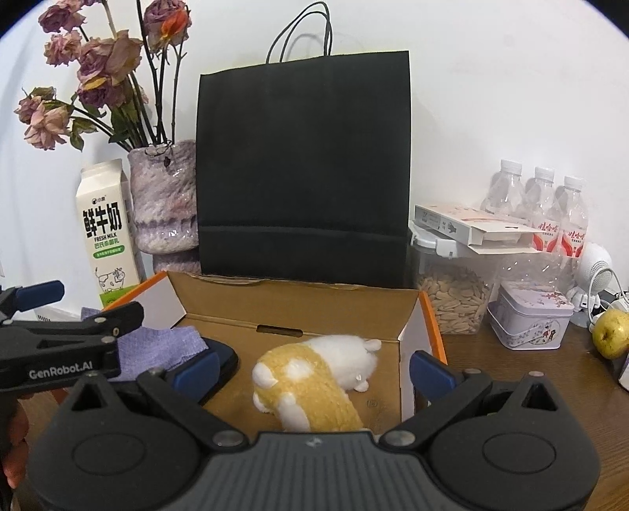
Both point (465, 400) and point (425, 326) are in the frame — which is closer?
point (465, 400)

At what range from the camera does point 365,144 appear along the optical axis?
0.262 meters

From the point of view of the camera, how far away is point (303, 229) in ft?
1.038

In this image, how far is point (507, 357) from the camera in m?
0.286

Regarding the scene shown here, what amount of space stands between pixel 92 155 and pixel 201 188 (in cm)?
39.0

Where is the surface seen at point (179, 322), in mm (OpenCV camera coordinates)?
(-185, 53, 363)

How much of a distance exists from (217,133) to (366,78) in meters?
0.178

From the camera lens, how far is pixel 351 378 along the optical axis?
241mm

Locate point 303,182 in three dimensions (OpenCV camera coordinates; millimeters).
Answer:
(-13, -107, 298)

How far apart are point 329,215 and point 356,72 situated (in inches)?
6.20

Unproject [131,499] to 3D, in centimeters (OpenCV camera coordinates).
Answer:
(-3.2, 3.7, 3.2)

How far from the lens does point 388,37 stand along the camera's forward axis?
28.9 centimetres

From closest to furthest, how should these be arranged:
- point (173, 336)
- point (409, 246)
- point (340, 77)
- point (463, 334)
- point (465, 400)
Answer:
point (465, 400) → point (340, 77) → point (173, 336) → point (409, 246) → point (463, 334)

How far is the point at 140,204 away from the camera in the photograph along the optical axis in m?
0.326

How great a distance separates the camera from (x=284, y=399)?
0.192 metres

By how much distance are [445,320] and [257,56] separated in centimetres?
45.3

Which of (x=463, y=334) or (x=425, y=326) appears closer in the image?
(x=425, y=326)

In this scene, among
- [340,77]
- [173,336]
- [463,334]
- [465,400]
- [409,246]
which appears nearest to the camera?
[465,400]

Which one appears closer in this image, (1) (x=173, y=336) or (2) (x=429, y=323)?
(2) (x=429, y=323)

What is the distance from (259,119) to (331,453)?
0.320 m

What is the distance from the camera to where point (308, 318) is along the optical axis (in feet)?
1.098

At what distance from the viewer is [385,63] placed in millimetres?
220
